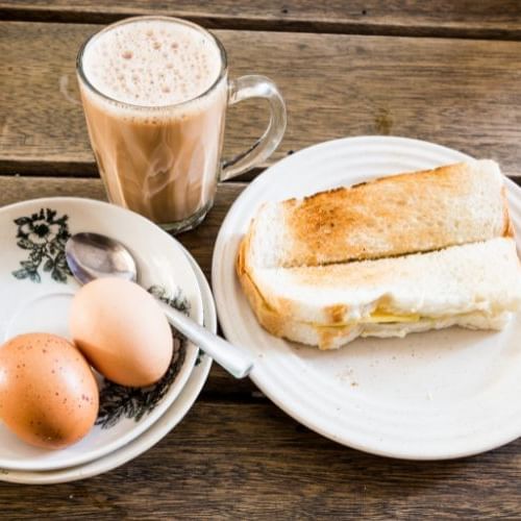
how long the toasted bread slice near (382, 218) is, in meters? about 0.13 m
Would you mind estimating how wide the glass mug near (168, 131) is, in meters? about 0.09 m
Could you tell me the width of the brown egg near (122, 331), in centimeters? about 5 cm
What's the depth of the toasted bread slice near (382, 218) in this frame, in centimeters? about 53 cm
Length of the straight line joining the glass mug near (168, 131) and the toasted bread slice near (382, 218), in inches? about 4 in
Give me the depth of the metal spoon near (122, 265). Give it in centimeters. about 51 cm
